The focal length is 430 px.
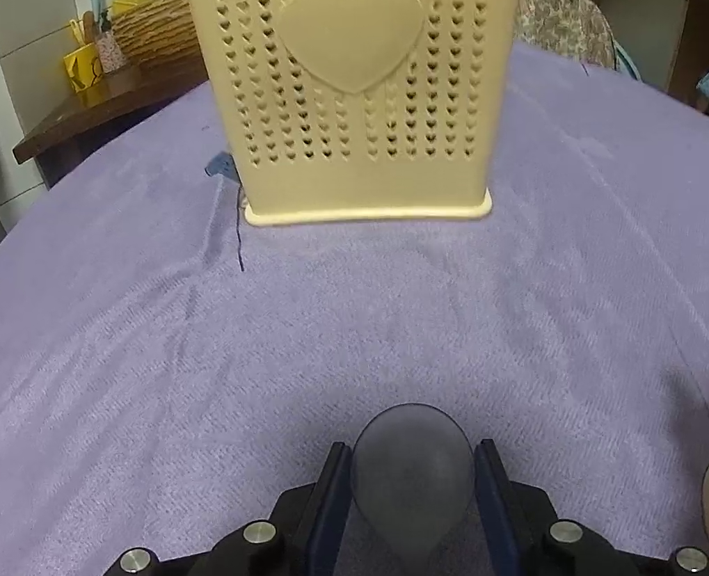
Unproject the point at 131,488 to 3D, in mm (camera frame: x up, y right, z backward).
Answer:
(-68, -83, -126)

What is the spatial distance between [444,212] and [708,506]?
178 millimetres

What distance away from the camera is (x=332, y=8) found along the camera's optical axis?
141mm

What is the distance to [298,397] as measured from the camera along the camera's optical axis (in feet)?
0.482

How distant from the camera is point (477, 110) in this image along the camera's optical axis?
6.73 inches

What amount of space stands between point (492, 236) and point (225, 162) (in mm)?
185

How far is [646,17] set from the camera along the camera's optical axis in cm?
78.1

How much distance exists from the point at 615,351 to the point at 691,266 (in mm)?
90

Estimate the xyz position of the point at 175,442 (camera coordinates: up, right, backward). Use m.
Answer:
(-0.053, -0.067, -0.139)

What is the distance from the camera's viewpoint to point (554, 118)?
0.300m

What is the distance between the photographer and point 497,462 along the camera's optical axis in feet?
0.318

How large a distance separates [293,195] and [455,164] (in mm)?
81

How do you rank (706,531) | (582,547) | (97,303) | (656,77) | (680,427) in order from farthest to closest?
(656,77), (97,303), (680,427), (706,531), (582,547)

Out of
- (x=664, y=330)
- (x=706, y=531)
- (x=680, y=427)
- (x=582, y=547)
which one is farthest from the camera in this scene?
(x=664, y=330)

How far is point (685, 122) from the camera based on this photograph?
1.034ft

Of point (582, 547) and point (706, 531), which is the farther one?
point (706, 531)

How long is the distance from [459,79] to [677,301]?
143mm

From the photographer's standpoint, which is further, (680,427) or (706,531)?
(680,427)

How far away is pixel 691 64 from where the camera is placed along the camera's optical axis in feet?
2.313

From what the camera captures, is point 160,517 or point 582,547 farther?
point 160,517

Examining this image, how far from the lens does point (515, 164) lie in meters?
0.249

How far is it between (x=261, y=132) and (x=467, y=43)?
0.098 m

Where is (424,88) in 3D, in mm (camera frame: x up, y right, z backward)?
(86, 27, -166)
